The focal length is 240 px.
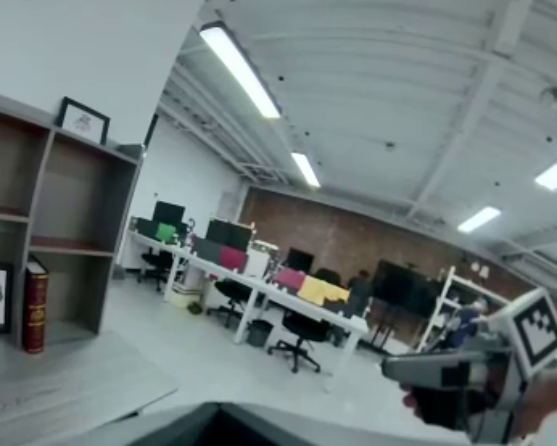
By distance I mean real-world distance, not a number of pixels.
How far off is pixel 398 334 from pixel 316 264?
224.9cm

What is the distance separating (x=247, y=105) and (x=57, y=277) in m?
3.249

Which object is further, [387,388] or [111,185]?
[387,388]

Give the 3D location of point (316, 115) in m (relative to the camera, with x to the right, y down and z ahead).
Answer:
(0.504, -1.352, 3.163)

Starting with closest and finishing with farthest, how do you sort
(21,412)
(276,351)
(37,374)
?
(21,412), (37,374), (276,351)

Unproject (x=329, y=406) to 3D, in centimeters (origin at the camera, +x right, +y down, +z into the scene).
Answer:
(59.1, 168.7, 195.7)

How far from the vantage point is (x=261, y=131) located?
3.932 m

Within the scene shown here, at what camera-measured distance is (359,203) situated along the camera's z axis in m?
5.458

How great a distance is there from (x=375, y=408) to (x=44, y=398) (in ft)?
9.988

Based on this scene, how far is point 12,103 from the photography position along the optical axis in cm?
35.5

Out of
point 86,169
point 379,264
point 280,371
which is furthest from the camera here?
point 379,264

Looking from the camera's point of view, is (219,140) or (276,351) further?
(219,140)

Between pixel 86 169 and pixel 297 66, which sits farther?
pixel 297 66

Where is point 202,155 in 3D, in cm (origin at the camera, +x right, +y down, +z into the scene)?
(-145.6, -139.9, 477.5)

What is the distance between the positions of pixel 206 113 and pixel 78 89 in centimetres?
356.9

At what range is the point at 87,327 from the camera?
0.576 m

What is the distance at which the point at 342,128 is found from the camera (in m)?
3.259

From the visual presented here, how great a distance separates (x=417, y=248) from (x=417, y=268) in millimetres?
380

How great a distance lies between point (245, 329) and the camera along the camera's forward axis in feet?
9.368

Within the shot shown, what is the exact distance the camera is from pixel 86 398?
1.036 ft

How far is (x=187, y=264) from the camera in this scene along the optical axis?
3183 millimetres

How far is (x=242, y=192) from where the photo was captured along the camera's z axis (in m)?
6.047

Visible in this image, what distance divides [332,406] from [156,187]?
13.249 feet
